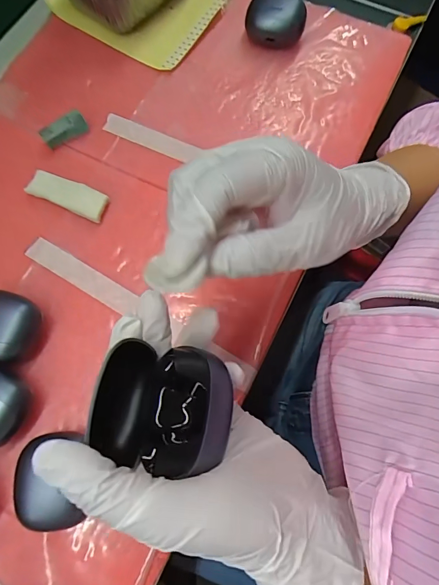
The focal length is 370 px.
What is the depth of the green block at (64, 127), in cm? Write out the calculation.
Opposite edges: (42, 140), (85, 119)
Physical span ≈ 4.2 cm
Apparent span = √((85 - 42)² + (140 - 119)²) = 48 px
Distance from the camera = focal length · physical span / apparent span = 370 · 4.2 / 48 = 32.4 cm
